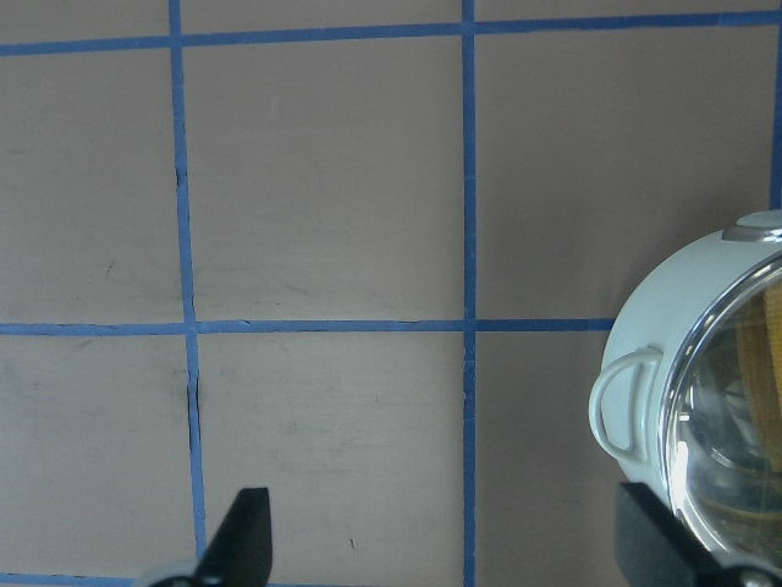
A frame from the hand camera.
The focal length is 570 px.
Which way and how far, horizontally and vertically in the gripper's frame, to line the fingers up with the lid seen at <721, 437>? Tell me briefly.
Move the gripper 9.2 inches right and 3.0 inches down.

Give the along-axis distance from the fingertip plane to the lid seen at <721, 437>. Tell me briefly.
10.1 inches or so.

